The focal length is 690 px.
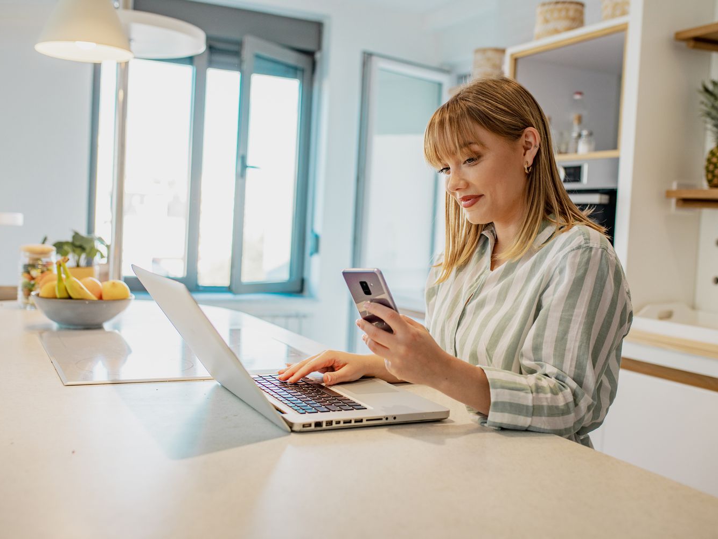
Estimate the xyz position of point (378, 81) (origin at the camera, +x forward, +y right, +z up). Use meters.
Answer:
(4.29, 0.12, 1.18)

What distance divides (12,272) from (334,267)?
6.09ft

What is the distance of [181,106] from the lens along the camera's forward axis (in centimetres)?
408

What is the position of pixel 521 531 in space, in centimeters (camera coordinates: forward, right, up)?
(66, 16, -25)

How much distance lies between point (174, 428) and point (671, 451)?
178 cm

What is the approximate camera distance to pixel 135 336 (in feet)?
5.57

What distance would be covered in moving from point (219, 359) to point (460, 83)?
387 centimetres

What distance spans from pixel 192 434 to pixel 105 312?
0.95 metres

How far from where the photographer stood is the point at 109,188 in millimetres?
3811

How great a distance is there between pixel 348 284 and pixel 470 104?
1.50ft

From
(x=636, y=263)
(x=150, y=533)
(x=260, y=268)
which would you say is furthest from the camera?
(x=260, y=268)

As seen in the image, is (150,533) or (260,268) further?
(260,268)

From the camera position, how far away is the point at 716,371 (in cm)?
209

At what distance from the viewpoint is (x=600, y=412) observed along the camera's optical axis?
1133mm

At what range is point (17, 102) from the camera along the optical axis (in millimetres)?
3498

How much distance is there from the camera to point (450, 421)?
1057 millimetres

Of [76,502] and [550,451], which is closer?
[76,502]

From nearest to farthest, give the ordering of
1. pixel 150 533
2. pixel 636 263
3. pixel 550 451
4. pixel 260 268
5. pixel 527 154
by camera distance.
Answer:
pixel 150 533 < pixel 550 451 < pixel 527 154 < pixel 636 263 < pixel 260 268

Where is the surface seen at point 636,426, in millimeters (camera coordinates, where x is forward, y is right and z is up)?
(2295, 921, -520)

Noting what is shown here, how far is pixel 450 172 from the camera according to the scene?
134cm

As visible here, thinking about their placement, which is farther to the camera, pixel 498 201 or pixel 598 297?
pixel 498 201

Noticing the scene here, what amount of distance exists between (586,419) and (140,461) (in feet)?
2.25

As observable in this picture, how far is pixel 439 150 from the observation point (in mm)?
1293
